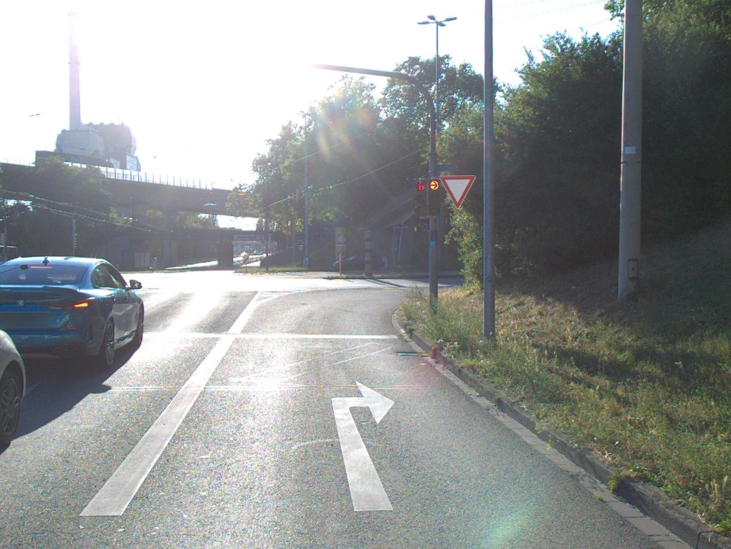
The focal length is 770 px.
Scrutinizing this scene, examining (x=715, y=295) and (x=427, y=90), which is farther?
(x=427, y=90)

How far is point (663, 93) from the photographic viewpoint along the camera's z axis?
16.8m

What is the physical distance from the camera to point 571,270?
58.0 feet

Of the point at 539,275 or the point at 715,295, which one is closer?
the point at 715,295

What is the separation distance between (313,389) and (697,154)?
11.8m

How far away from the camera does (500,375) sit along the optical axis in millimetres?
9010

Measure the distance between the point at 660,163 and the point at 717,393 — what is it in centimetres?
1063

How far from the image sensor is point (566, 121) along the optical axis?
18.8 meters

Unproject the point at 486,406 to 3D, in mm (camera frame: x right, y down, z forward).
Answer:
(1260, 1311, 8055)

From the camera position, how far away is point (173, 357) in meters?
11.7

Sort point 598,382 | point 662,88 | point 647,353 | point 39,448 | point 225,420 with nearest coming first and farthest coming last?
point 39,448 → point 225,420 → point 598,382 → point 647,353 → point 662,88

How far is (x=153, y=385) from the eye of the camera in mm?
9134

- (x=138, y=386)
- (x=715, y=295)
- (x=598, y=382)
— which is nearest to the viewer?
(x=598, y=382)

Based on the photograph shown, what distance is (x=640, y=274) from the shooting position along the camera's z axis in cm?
1413

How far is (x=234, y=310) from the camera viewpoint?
67.8 feet

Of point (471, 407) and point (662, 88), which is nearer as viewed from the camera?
point (471, 407)

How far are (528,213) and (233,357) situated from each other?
1027cm

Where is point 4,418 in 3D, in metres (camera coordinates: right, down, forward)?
(-2.85, 1.08, 6.12)

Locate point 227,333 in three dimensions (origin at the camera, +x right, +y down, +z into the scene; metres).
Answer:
(-2.67, 1.10, 14.97)

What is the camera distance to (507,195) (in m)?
19.3

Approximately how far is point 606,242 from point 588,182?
1.54 metres

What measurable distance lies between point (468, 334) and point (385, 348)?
177 cm

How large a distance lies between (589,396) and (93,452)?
4317 millimetres
